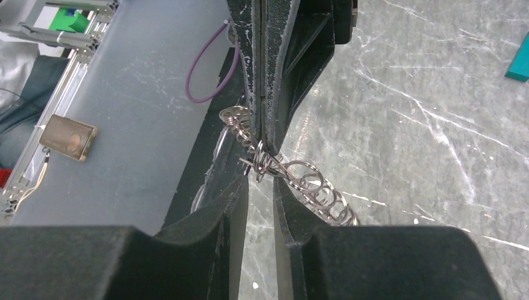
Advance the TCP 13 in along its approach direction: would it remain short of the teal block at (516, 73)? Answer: no
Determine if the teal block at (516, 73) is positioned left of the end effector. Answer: no
